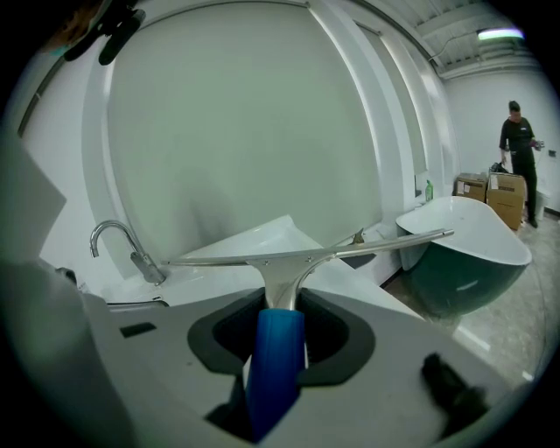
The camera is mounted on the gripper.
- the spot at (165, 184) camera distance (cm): 48
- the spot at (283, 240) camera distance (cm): 43
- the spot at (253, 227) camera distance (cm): 65
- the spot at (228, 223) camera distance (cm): 61
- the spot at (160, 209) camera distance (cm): 50
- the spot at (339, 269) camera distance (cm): 23
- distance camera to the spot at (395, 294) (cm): 80
